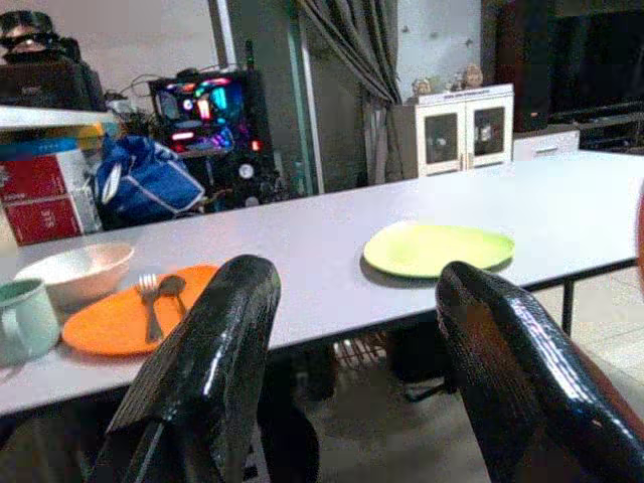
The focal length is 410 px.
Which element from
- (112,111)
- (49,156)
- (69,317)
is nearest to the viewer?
(69,317)

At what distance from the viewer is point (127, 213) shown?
3.588 feet

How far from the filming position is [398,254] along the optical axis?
0.61 metres

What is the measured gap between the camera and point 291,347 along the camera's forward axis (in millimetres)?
439

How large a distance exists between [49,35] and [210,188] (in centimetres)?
62.6

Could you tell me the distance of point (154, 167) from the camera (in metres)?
1.13

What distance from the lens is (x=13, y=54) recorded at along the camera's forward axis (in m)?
1.12

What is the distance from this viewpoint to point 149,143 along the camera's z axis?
1.12 m

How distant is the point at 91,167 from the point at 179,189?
0.865 ft

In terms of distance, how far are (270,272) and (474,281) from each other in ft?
0.15

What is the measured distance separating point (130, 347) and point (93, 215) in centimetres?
74.5

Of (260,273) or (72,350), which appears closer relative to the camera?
(260,273)

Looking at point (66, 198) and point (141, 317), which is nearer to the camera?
point (141, 317)

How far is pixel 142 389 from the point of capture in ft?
0.20

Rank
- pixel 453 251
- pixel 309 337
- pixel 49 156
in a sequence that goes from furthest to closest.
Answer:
1. pixel 49 156
2. pixel 453 251
3. pixel 309 337

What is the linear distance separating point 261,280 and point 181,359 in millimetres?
29

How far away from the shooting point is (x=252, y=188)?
1.37m

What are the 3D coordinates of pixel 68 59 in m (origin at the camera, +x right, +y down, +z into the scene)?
(-0.760, -0.539, 1.197)

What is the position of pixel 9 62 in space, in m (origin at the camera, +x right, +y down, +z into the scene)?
(-0.881, -0.498, 1.128)

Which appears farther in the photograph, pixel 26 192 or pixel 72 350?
pixel 26 192

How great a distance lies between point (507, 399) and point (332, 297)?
0.46 meters

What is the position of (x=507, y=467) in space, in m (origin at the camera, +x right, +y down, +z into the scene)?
(0.032, 0.039, 0.070)

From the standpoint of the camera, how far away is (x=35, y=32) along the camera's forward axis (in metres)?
1.14
